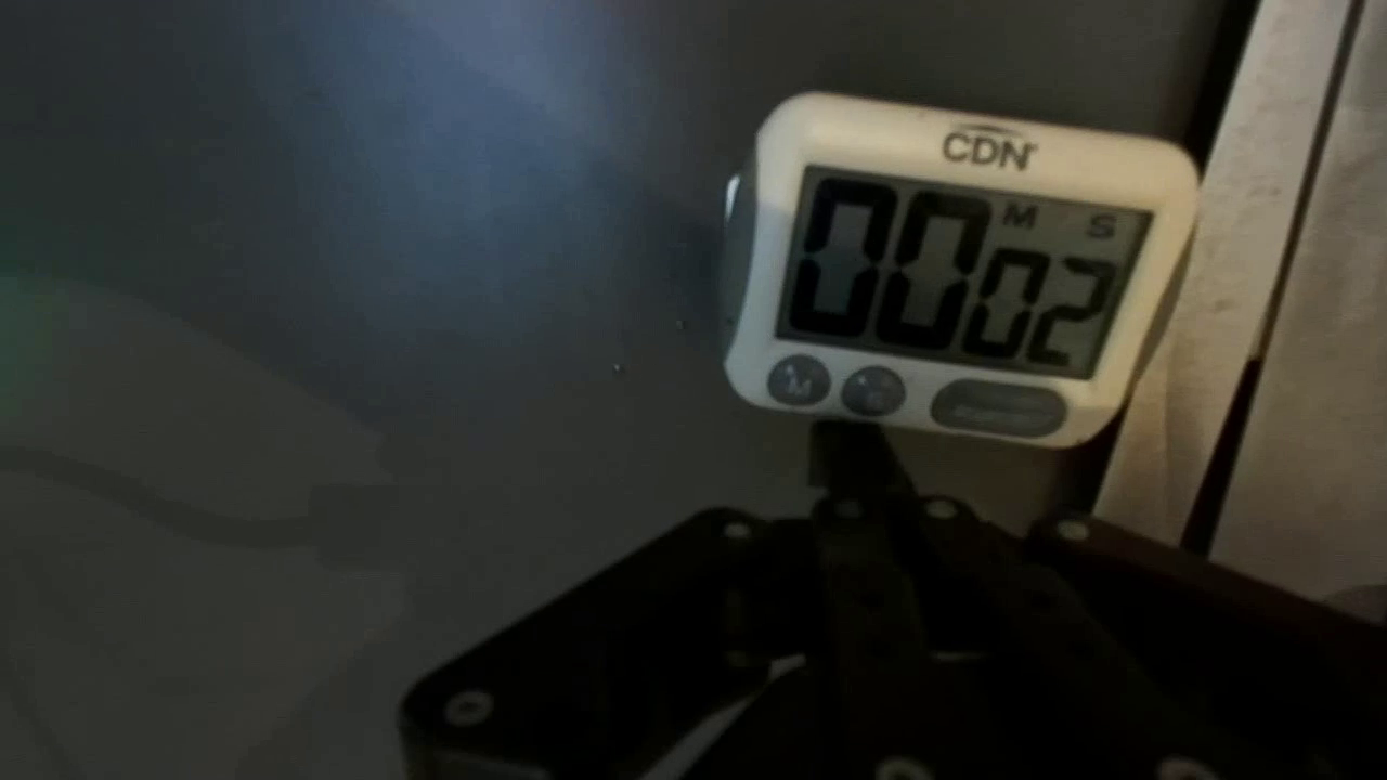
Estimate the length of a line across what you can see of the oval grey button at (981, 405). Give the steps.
True size ≈ 2.6 cm
Edge pixels: (934, 399), (1064, 417)
Apparent size = √((1064 − 934)² + (417 − 399)²) = 131 px
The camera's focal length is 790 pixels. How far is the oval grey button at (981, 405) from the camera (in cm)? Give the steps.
Depth = focal length × true size / apparent size = 790 × 2.6 / 131 = 15.7 cm
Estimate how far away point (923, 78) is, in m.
0.158
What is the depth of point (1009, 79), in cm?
15.7
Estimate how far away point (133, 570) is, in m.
0.226
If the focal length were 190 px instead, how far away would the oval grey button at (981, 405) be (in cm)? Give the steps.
Depth = focal length × true size / apparent size = 190 × 2.6 / 131 = 3.8 cm
